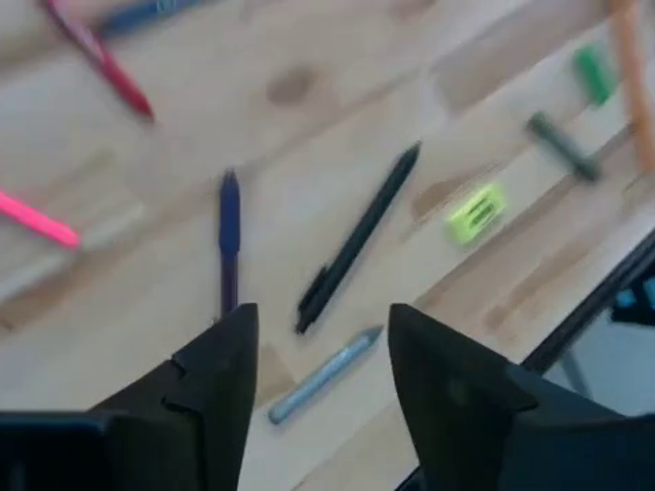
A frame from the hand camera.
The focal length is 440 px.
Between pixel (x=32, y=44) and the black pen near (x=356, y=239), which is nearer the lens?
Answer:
pixel (x=32, y=44)
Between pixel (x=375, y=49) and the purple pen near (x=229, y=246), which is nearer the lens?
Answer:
purple pen near (x=229, y=246)
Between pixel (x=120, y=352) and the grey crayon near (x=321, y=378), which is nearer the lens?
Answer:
pixel (x=120, y=352)
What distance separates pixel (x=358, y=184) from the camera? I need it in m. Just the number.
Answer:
0.282
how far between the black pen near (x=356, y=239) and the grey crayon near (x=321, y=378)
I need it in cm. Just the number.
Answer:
8.7
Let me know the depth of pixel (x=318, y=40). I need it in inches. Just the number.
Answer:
10.7
